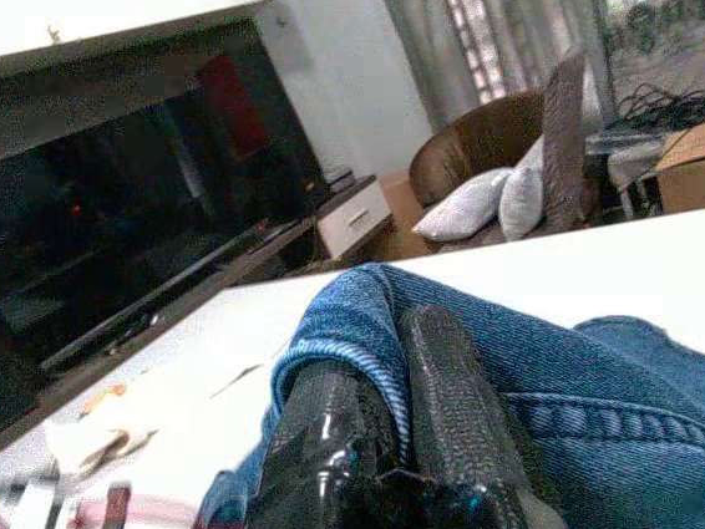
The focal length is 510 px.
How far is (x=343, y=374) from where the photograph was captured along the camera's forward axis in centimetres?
6.9

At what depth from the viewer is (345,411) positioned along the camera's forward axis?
6.2cm

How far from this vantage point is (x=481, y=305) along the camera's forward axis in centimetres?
10.8

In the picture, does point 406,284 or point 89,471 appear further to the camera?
point 89,471

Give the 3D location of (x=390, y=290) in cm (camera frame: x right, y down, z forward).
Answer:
(0.7, 0.5, 9.8)

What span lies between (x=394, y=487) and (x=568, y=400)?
5.5 cm

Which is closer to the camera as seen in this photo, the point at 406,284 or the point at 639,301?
the point at 406,284

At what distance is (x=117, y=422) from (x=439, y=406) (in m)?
0.803

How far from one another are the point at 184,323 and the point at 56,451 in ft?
1.498

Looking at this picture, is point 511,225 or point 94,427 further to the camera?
point 511,225

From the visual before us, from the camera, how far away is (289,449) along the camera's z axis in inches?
2.42

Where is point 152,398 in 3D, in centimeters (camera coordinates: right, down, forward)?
(-32.4, 21.8, 80.2)

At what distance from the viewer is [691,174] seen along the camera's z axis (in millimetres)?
1124

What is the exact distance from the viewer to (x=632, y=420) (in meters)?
0.098

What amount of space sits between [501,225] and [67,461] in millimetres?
1148

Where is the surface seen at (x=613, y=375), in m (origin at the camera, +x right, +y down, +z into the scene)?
(0.054, 0.023, 0.104)

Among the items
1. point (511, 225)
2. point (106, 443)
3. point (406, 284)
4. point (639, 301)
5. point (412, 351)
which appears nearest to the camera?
point (412, 351)

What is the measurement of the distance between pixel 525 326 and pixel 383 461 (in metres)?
0.056

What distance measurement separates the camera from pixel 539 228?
4.468ft

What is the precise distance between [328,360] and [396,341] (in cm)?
1.2

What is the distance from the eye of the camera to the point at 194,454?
2.113 ft

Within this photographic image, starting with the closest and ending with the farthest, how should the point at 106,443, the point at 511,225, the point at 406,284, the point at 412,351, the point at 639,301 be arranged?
the point at 412,351 → the point at 406,284 → the point at 639,301 → the point at 106,443 → the point at 511,225

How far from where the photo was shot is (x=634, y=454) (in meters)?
0.096
